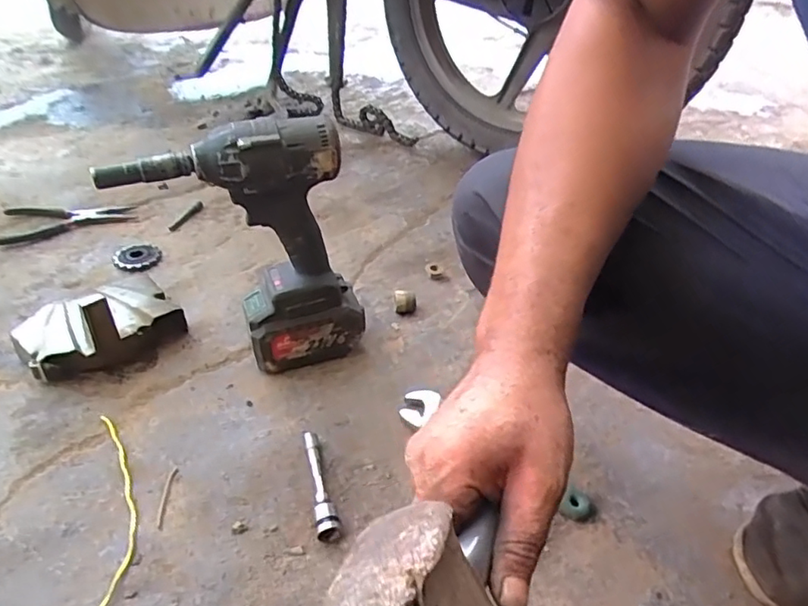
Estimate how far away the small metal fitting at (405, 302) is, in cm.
71.2
